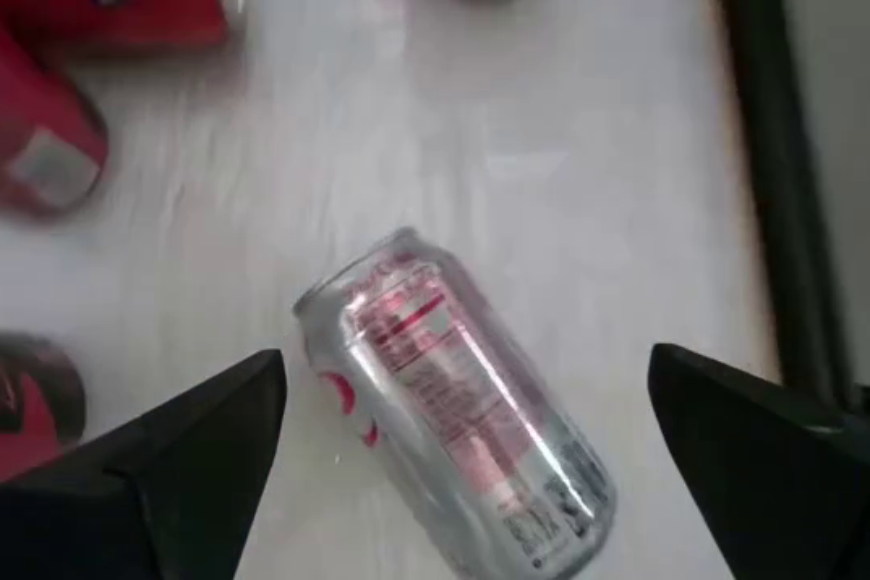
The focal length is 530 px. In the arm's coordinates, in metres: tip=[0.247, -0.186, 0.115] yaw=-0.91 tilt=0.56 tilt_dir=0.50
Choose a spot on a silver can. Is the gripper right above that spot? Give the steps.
Silver can: pixel (486, 456)
Spot straight below the gripper: (424, 385)
Offset right in the picture ≈ 0.020 m
Offset up in the picture ≈ -0.022 m
Picture right, in the arm's axes = (cos(yaw), sin(yaw)) = (cos(-0.91), sin(-0.91)) = (0.614, -0.790)
Picture up, in the arm's axes = (-sin(yaw), cos(yaw)) = (0.790, 0.614)
Move = offset right × picture right + offset up × picture up = 0.020 × (0.614, -0.790) + (-0.022) × (0.790, 0.614) = (-0.005, -0.029) m
New position = tip + move = (0.247, -0.186) + (-0.005, -0.029) = (0.242, -0.215) m
Length of the move = √((-0.005)² + (-0.029)²) = 0.029 m
Lined up (within 0.02 m)? 0.029 ≥ 0.02, so no
